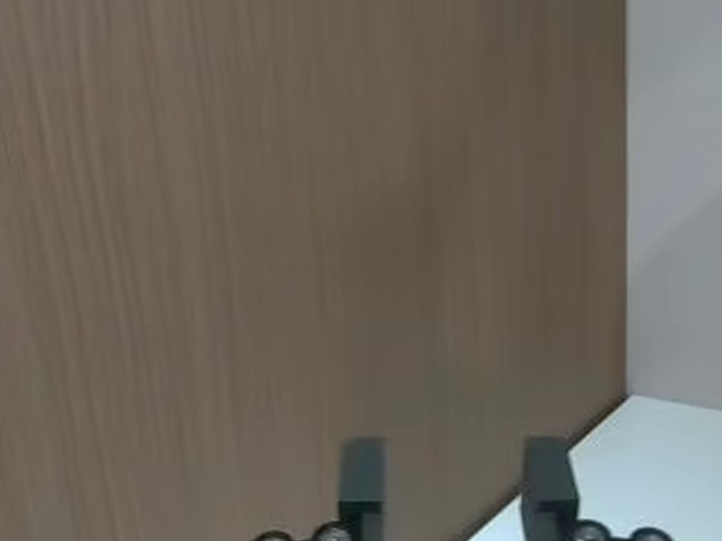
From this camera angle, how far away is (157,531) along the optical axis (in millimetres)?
355

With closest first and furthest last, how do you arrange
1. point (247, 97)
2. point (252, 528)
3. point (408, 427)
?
point (247, 97)
point (252, 528)
point (408, 427)

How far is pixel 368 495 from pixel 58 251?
183 mm

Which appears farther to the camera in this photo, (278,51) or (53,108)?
(278,51)

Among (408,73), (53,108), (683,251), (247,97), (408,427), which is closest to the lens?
(53,108)

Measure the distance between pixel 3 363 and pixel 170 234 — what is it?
8.1 centimetres

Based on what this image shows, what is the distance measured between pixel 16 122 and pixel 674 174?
1.680ft

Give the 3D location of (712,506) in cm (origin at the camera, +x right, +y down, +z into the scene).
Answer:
(23.2, 15.6, 55.1)

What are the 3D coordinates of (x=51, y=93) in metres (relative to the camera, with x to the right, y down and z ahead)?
(-0.104, -0.060, 0.301)

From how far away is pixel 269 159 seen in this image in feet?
1.256

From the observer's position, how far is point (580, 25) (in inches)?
23.40

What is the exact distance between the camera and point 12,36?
288 mm

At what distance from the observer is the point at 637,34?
0.652 metres

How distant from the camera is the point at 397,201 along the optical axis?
459 mm

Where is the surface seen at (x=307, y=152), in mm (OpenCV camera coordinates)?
(-24, -54, 401)

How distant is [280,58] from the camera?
38.2 centimetres

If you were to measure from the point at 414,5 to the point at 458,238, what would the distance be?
13.5 cm

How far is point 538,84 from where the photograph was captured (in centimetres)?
56.1

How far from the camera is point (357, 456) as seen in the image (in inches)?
7.05

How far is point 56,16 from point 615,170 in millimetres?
474

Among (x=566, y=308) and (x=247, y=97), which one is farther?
(x=566, y=308)

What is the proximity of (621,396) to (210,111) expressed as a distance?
1.644 ft

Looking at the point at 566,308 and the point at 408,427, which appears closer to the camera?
the point at 408,427
